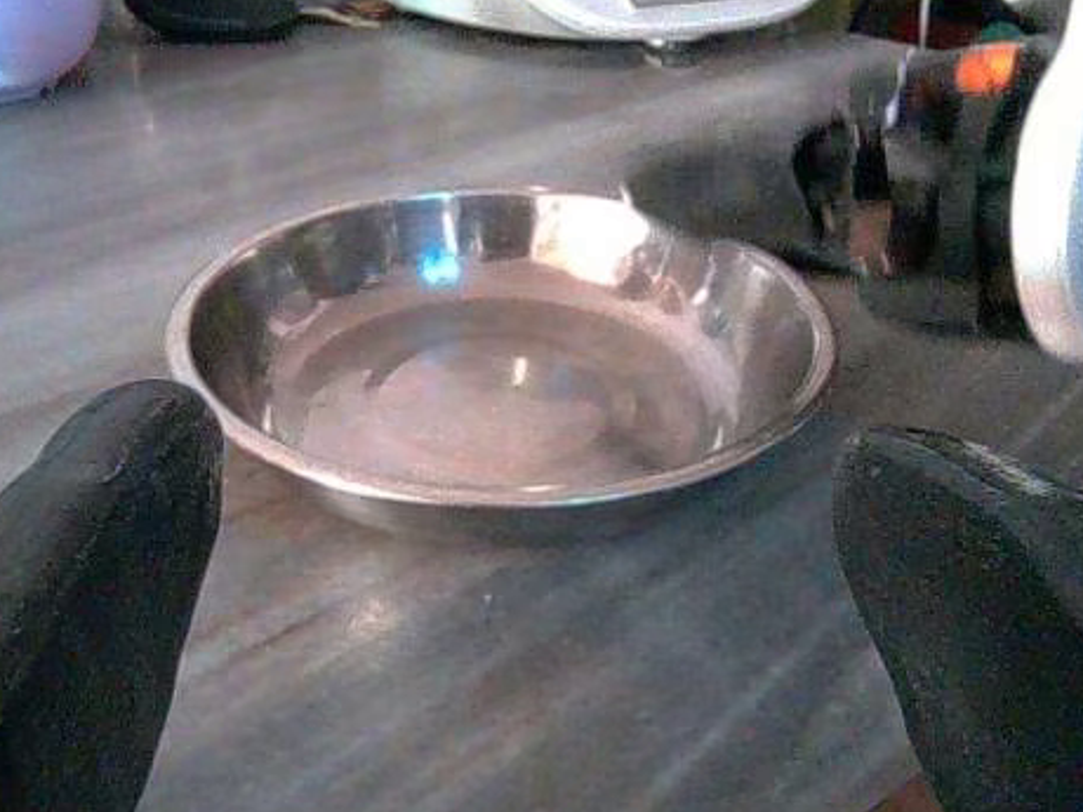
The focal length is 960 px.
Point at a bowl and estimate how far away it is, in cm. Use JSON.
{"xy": [530, 363], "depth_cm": 25.2}
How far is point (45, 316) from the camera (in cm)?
28.1
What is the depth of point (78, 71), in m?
0.50
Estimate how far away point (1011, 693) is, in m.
0.07
